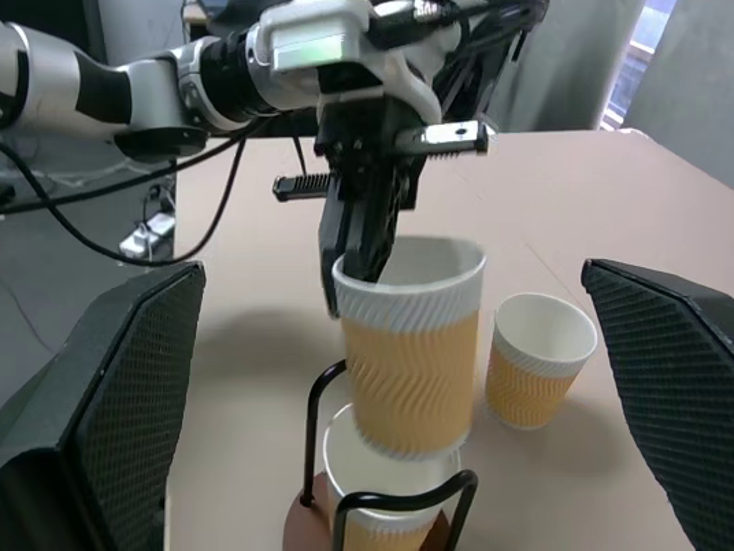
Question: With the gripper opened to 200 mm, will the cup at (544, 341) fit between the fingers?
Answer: yes

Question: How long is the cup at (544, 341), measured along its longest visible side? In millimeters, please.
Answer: 100 mm

